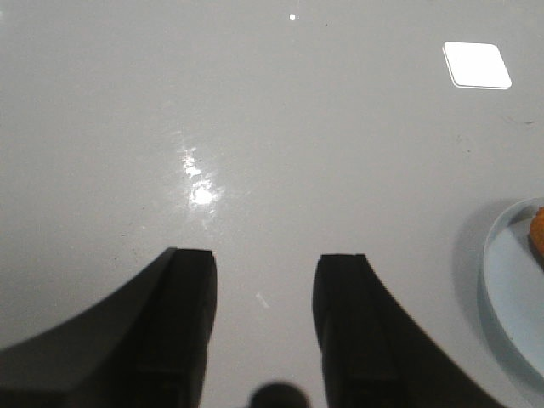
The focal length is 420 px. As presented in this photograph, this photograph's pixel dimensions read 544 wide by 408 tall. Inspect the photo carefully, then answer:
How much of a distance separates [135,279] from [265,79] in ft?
1.328

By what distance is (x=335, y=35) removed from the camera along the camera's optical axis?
1.721ft

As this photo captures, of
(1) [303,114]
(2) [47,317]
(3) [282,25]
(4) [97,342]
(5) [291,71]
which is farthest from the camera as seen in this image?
(3) [282,25]

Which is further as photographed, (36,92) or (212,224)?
(36,92)

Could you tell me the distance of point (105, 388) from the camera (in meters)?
0.065

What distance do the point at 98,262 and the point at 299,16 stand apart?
1.258ft

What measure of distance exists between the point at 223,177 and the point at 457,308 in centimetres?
23.5

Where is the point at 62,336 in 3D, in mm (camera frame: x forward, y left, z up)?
(73, 36, -26)

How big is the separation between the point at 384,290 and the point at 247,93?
1.274 ft

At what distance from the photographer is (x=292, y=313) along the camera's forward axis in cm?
33.6

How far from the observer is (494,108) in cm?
47.9

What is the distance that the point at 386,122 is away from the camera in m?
0.454

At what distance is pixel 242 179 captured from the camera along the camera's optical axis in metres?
0.399

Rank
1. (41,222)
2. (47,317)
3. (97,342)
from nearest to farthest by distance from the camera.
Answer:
(97,342) → (47,317) → (41,222)

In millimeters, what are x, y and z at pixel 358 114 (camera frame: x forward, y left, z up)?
(457, -94, 78)

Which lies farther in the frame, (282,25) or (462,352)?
(282,25)

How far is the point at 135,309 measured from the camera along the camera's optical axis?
8.2cm

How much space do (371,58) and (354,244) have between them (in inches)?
9.89

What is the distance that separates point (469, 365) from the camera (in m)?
0.328

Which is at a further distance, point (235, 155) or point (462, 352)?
point (235, 155)

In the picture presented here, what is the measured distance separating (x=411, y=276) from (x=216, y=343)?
0.570 ft

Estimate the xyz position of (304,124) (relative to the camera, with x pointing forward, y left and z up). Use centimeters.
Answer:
(44.3, -3.4, 6.4)

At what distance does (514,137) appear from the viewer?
45.9cm
